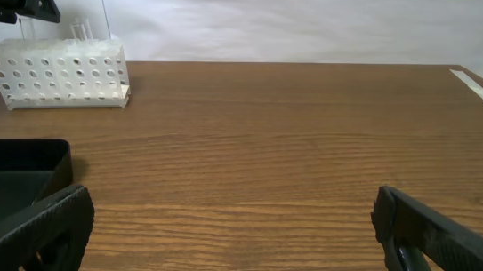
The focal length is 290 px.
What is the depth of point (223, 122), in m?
0.435
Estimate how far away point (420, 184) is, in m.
0.339
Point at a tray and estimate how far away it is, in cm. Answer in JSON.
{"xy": [2, 183], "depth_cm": 31.9}
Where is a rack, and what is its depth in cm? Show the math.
Location: (60, 71)
Edge pixels: (56, 40), (57, 107)
Size in pixels = √((57 − 56)² + (107 − 40)²) = 67 px
Physical size ≈ 10.1 cm
Depth = focal length × physical size / size in pixels = 290 × 10.1 / 67 = 43.7 cm
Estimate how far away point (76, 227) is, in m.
0.089
